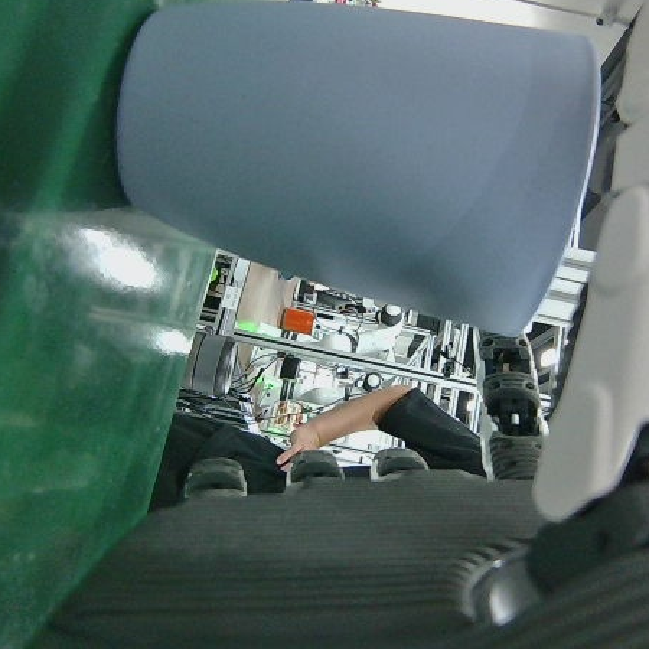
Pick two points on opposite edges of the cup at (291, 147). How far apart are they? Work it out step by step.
Real size ~ 10.5 cm
Edges: (117, 122), (584, 191)
Apparent size = sqrt((584 - 117)**2 + (191 - 122)**2) = 472 px
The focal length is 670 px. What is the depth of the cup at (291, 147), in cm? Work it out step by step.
Distance from the camera = focal length * real size / apparent size = 670 * 10.5 / 472 = 14.9 cm
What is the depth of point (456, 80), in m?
0.141
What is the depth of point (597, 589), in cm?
8.3
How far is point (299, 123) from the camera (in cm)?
14.2
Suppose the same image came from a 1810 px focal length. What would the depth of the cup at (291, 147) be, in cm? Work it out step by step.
Distance from the camera = focal length * real size / apparent size = 1810 * 10.5 / 472 = 40.3 cm
